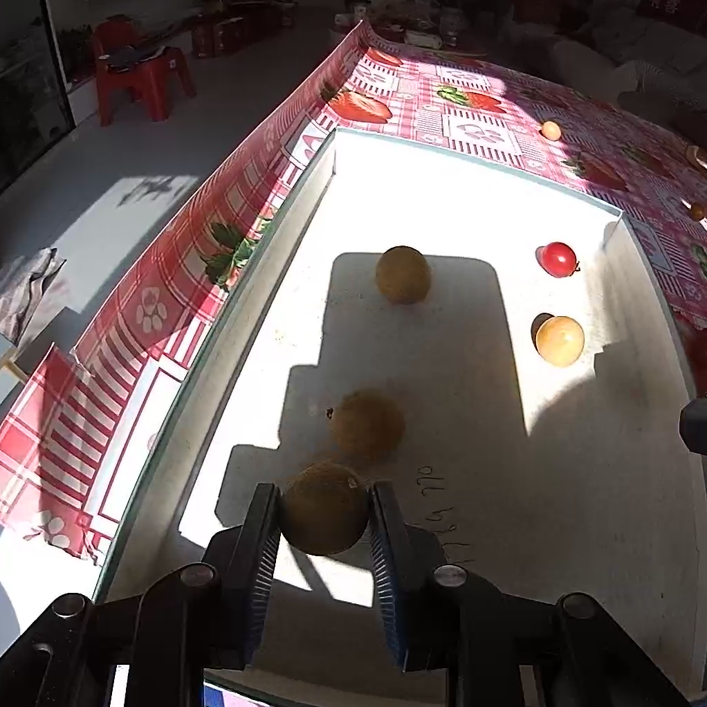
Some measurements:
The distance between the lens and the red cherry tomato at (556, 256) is 21 cm.
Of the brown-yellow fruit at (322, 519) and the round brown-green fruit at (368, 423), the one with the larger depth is the round brown-green fruit.
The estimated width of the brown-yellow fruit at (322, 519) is 2 cm.
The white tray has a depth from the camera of 15 cm.
